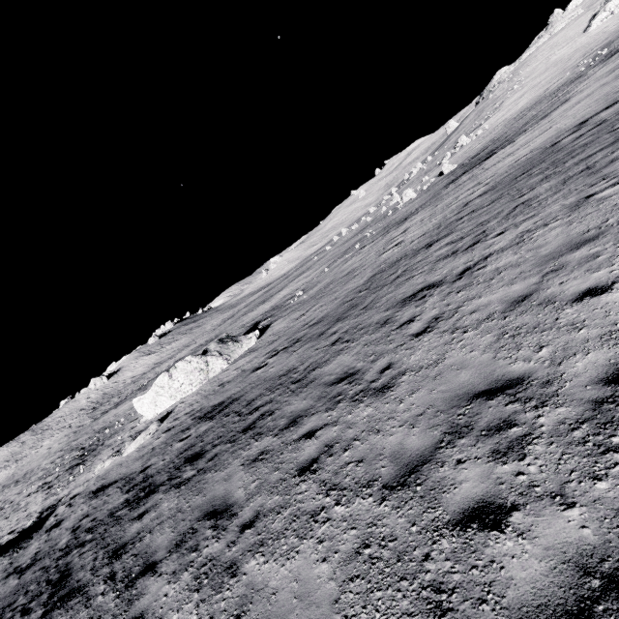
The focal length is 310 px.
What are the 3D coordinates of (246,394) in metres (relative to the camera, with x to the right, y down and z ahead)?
(-2.64, 3.52, 12.89)

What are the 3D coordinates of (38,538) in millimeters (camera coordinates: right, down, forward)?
(-11409, 9619, 13016)

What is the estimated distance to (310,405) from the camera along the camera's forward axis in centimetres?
805

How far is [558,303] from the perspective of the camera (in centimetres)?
534

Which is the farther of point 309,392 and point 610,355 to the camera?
point 309,392

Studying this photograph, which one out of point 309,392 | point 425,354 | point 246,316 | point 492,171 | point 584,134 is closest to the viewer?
point 425,354

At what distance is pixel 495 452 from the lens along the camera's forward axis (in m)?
3.75

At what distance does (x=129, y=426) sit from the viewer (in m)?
24.5

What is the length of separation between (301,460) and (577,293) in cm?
580

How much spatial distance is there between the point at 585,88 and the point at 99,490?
4289cm

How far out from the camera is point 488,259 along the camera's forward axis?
8.66 m

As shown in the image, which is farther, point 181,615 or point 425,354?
point 425,354

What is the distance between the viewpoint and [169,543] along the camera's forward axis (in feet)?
21.2

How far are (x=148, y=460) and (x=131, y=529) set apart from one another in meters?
5.25

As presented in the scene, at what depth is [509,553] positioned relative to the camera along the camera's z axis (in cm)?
281

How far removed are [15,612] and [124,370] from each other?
257 feet

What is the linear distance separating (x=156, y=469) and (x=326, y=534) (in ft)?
32.0

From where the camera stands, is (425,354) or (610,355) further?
(425,354)

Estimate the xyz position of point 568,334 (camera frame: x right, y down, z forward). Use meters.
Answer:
(3.86, 0.37, 4.62)

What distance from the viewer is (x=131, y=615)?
5.25 meters

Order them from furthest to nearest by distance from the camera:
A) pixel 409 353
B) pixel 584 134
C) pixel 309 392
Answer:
1. pixel 584 134
2. pixel 309 392
3. pixel 409 353

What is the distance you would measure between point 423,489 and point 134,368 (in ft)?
275

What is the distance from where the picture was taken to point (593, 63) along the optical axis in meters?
34.2
